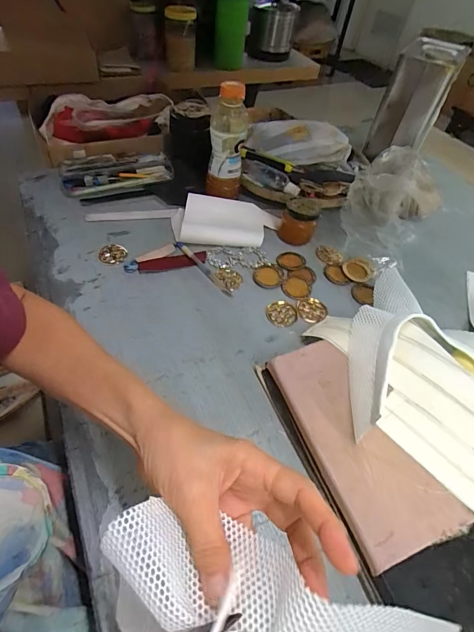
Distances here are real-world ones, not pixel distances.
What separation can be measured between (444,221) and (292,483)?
0.702m

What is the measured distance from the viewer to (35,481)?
0.860ft

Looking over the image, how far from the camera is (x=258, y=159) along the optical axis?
0.706m

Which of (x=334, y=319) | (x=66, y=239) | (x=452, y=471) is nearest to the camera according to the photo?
(x=452, y=471)

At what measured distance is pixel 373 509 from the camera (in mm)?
359

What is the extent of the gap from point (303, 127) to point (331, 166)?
0.101 meters

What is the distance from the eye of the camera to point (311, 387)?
1.396 feet

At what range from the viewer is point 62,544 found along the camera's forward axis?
0.389m

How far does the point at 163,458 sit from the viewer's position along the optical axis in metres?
0.248

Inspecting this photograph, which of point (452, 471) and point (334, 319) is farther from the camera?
point (334, 319)

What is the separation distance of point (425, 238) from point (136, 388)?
693 millimetres

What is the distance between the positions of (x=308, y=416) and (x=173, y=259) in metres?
0.326

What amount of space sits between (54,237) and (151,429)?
45.8cm

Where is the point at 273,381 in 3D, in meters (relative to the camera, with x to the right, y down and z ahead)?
(0.042, 0.078, 0.442)

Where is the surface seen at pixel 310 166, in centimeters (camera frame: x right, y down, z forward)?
(14.8, -31.0, 74.1)

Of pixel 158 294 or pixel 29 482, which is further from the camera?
pixel 158 294

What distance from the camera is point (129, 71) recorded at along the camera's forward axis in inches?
38.69

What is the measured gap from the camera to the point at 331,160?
750mm

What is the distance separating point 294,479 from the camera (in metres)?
0.242

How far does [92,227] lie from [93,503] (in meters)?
0.442

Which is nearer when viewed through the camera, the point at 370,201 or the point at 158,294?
the point at 158,294

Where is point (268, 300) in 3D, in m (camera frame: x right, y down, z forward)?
(0.046, -0.026, 0.553)

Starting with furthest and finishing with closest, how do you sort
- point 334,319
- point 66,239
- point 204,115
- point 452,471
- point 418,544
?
point 204,115, point 66,239, point 334,319, point 452,471, point 418,544
